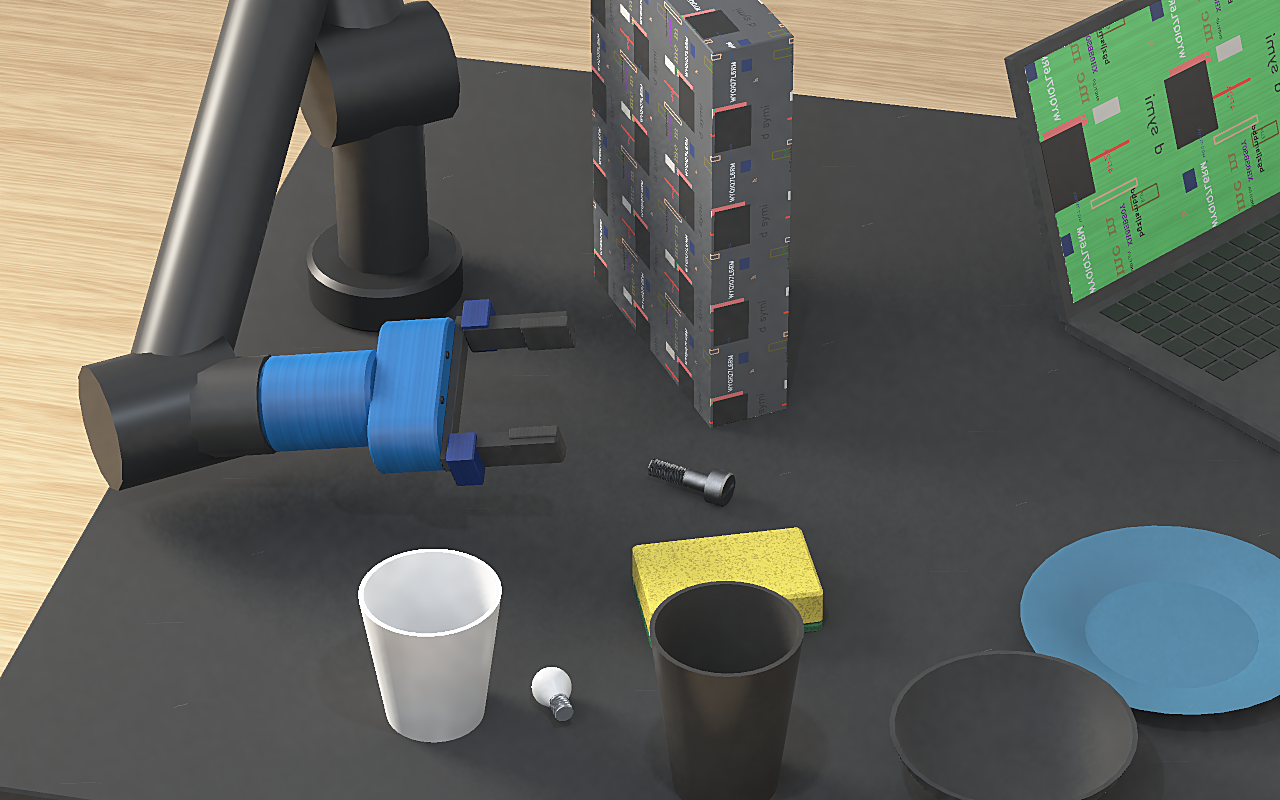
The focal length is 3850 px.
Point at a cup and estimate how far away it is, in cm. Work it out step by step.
Location: (432, 639)
Opposite edges: (409, 737), (436, 549)
Size in pixels = sqrt((436 - 409)**2 + (737 - 549)**2) = 190 px
True size ~ 11.2 cm
Distance = focal length * true size / size in pixels = 3850 * 11.2 / 190 = 226.9 cm
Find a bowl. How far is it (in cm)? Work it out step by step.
Location: (1012, 729)
Opposite edges: (890, 725), (1136, 725)
Size in pixels = 1136 - 890 = 246 px
True size ~ 14.2 cm
Distance = focal length * true size / size in pixels = 3850 * 14.2 / 246 = 222.2 cm
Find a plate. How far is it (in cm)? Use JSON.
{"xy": [1163, 617], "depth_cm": 236.2}
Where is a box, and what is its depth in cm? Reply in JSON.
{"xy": [697, 191], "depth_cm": 245.5}
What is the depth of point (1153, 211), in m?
2.657
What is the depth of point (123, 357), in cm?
242.9
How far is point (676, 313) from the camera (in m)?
2.545
